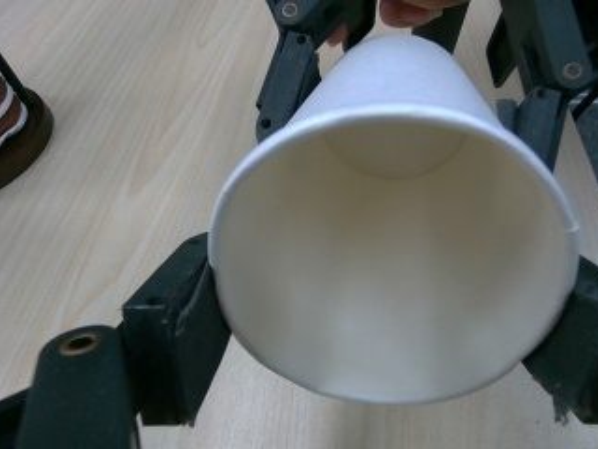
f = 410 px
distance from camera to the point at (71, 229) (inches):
9.2
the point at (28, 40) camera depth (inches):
14.3
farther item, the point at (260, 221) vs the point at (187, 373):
point at (260, 221)
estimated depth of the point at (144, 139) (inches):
10.6
